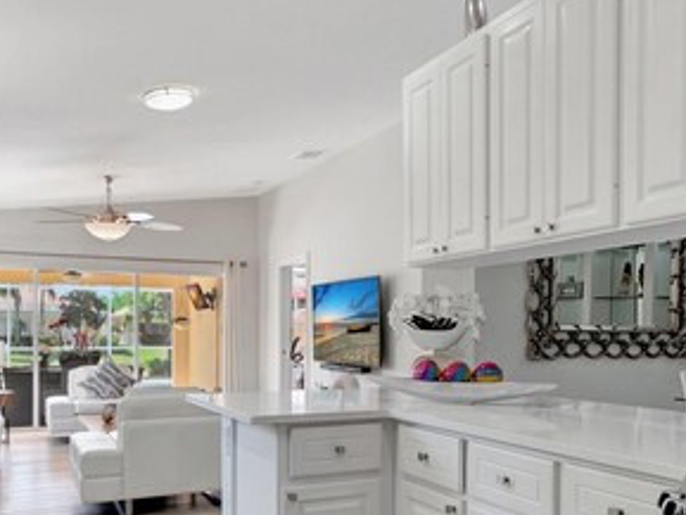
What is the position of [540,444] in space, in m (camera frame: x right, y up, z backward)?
(0.54, -0.51, -1.95)

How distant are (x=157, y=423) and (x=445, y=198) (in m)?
2.63

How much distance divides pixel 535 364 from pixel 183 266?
5284 mm

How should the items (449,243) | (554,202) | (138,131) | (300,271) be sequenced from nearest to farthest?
1. (554,202)
2. (449,243)
3. (138,131)
4. (300,271)

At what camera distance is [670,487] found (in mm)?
1583

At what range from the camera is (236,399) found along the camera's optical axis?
10.1 ft

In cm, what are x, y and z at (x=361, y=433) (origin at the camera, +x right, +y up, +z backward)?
(7, -66, -268)

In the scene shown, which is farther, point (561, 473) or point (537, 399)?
point (537, 399)

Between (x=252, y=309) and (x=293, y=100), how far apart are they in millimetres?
4621

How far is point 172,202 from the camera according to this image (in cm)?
886

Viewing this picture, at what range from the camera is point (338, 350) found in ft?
20.9

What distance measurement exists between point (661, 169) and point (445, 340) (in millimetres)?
1320

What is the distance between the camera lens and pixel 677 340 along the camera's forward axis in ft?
14.7

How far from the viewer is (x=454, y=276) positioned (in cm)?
505

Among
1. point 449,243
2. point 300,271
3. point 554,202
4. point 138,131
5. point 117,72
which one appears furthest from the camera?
point 300,271

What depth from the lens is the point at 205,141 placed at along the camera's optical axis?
5773 mm

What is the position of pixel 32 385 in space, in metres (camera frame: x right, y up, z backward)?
(-3.76, -1.57, -8.73)

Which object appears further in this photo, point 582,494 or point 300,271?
point 300,271

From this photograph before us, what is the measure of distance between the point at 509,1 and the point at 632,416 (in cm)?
205

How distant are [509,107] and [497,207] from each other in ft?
1.19

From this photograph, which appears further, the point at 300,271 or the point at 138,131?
the point at 300,271

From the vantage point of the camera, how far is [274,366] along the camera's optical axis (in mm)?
8574

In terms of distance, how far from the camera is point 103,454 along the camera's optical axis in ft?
14.7
